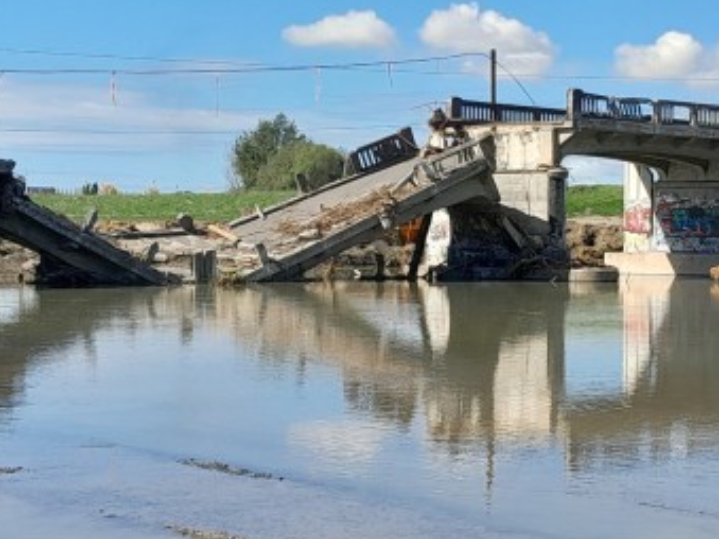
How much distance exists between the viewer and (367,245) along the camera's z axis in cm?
4748

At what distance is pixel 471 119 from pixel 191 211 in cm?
3194

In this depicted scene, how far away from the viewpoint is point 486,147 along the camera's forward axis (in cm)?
4954

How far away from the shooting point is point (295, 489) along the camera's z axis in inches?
405

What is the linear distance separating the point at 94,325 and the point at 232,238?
17.6 m

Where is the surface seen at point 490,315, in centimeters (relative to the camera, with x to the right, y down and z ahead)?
(289, 100, 3126)

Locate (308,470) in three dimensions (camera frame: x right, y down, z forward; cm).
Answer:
(-38, 154, 1112)

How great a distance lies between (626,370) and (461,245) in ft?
103

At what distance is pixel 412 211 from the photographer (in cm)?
4584

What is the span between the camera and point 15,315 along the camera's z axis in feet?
102

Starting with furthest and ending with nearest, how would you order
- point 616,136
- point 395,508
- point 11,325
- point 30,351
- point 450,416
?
point 616,136
point 11,325
point 30,351
point 450,416
point 395,508

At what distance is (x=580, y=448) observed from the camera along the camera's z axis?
11987mm

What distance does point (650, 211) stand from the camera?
56.7 meters

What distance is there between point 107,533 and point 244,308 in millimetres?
24080

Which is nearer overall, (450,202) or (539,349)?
(539,349)

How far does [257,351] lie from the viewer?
72.1ft

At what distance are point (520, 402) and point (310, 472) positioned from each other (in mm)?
4847

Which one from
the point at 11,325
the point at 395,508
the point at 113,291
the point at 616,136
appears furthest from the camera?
the point at 616,136

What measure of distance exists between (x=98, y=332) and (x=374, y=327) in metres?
4.98

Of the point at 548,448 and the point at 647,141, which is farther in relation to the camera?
the point at 647,141

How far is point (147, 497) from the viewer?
10.0 meters

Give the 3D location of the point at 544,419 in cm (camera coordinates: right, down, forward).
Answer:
(181, 146, 1392)

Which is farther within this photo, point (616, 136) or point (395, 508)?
point (616, 136)
